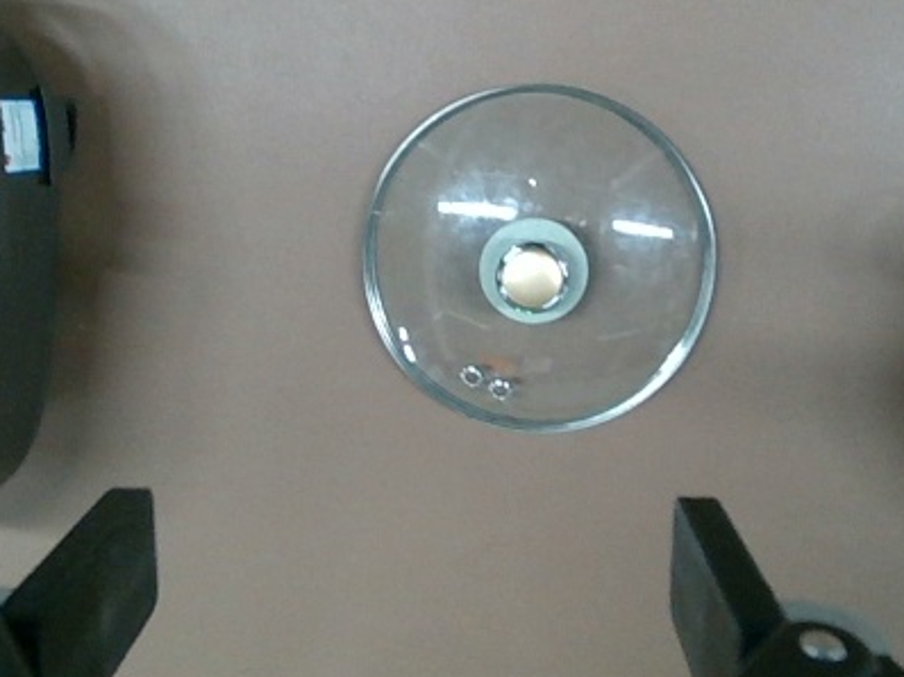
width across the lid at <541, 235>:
24.0 centimetres
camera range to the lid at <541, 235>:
56.7 centimetres
